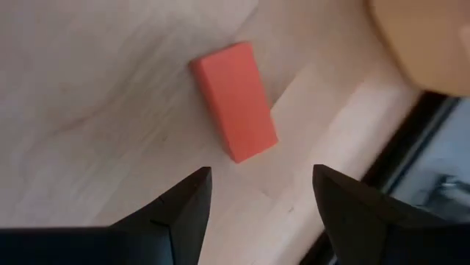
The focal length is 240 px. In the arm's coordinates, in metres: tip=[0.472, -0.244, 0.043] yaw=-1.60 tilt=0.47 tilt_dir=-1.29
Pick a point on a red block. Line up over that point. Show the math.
Red block: at (235, 99)
Where the gripper would land: (236, 159)
Gap right in the picture ≈ -0.001 m
Gap up in the picture ≈ 0.032 m
Picture right, in the arm's axes = (cos(yaw), sin(yaw)) = (cos(-1.60), sin(-1.60)) = (-0.029, -1.000)
Picture up, in the arm's axes = (-sin(yaw), cos(yaw)) = (1.000, -0.029)
Move = gap right × picture right + gap up × picture up = -0.001 × (-0.029, -1.000) + 0.032 × (1.000, -0.029) = (0.032, 0.000) m
Goal = tip + move = (0.472, -0.244) + (0.032, 0.000) = (0.504, -0.244) m
Distance to move = √(0.032² + 0.000²) = 0.032 m
Already lined up (within 0.02 m)? 0.032 ≥ 0.02, so no
